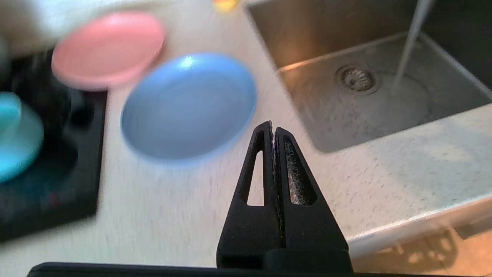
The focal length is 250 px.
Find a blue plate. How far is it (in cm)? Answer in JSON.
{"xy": [188, 106], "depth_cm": 39.2}
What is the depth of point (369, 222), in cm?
26.5
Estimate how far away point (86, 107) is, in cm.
41.6
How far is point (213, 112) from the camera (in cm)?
37.9
